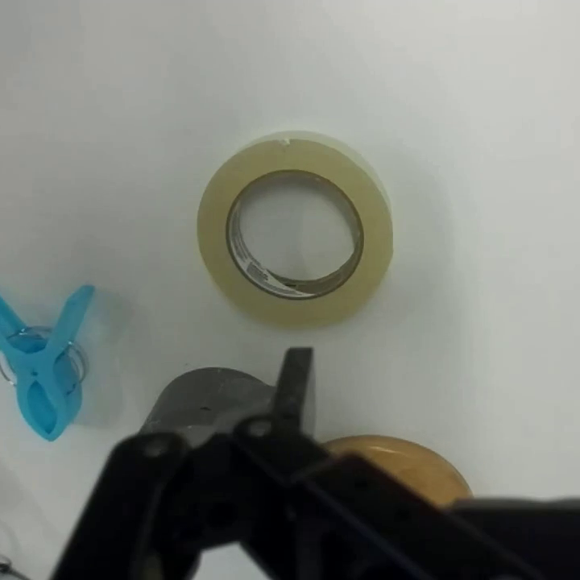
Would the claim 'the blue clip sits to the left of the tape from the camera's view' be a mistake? No
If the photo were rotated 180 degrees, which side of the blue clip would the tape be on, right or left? Left
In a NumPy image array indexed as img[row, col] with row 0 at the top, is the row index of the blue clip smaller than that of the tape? No
